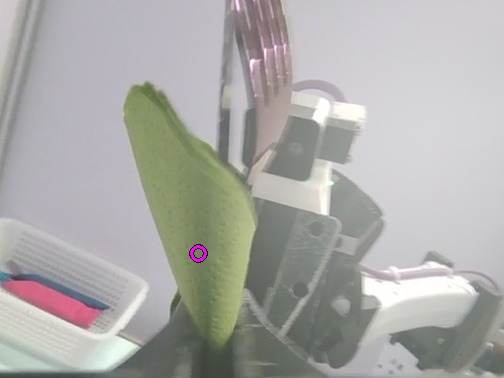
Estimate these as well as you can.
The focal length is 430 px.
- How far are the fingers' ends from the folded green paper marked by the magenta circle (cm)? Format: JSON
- {"result_cm": 5.8}
